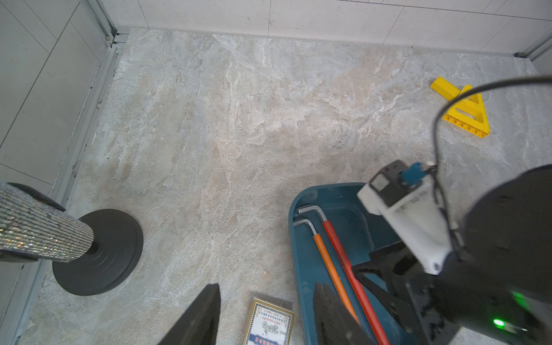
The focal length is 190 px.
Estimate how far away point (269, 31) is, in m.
0.490
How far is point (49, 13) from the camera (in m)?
0.348
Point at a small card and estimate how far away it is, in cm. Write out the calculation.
Location: (271, 320)
Edge pixels: (248, 321), (290, 332)
Apparent size = sqrt((290 - 248)^2 + (332 - 321)^2) = 43 px
Real size: about 5.6 cm
Depth = focal length * real size / apparent size = 190 * 5.6 / 43 = 24.7 cm
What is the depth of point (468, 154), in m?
0.398
